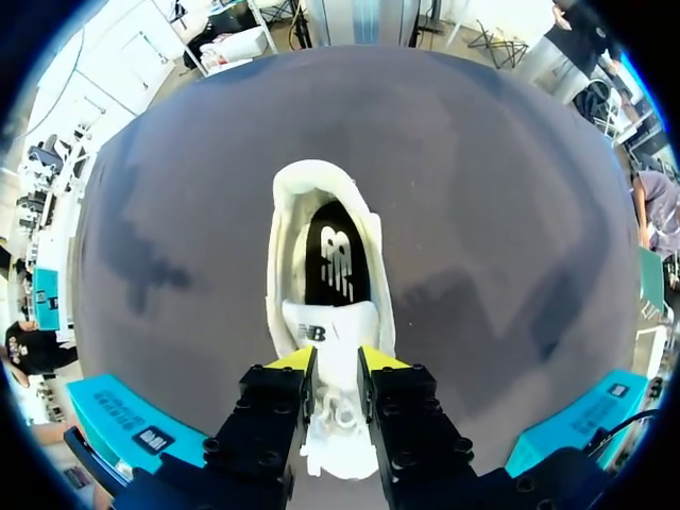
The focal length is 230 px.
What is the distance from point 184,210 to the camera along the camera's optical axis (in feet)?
0.821

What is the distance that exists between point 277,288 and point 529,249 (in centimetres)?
28.4

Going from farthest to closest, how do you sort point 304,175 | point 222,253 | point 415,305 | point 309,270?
point 222,253, point 415,305, point 309,270, point 304,175

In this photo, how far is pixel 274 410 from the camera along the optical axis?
0.064 metres

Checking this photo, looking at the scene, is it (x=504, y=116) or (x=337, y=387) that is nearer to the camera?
(x=337, y=387)

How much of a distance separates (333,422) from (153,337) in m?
0.292

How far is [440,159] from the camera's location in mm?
226

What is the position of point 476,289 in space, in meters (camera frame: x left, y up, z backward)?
(-0.147, -0.031, -0.206)

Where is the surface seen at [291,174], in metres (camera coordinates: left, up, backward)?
(0.026, 0.047, -0.116)

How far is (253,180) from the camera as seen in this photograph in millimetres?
244

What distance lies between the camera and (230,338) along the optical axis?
0.223 m

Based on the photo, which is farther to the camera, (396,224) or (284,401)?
(396,224)

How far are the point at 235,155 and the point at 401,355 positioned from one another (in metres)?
0.310

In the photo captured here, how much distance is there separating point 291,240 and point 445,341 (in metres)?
0.180

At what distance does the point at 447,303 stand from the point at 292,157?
0.774ft

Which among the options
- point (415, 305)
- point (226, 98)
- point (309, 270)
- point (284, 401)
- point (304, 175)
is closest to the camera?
point (284, 401)

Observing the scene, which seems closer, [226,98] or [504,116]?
[504,116]

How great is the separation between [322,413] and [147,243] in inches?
13.28

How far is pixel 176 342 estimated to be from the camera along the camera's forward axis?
22.9cm

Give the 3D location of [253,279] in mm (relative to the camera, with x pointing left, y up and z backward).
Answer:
(91, -21, -229)

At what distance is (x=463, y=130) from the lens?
228mm

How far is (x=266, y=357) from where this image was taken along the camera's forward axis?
0.712 feet

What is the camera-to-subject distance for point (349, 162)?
0.235 metres
